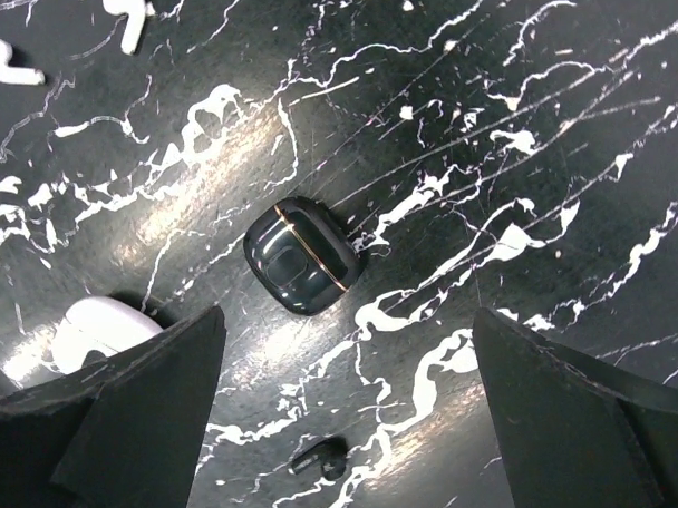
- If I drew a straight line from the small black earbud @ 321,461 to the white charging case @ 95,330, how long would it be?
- 130 mm
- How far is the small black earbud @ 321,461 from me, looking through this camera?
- 222 mm
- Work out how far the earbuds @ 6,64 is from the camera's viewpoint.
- 225 mm
